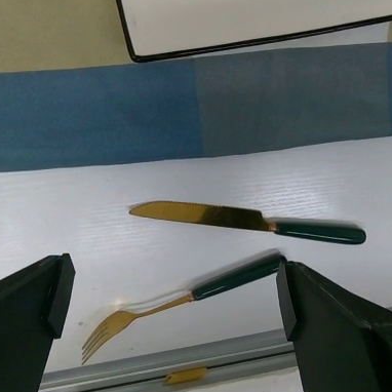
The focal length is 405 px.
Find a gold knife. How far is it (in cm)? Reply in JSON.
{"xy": [245, 222], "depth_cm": 32.1}
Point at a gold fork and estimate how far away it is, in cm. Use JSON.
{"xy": [179, 303], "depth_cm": 33.7}
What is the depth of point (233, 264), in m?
0.338
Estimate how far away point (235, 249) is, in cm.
33.3
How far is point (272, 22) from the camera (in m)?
0.260
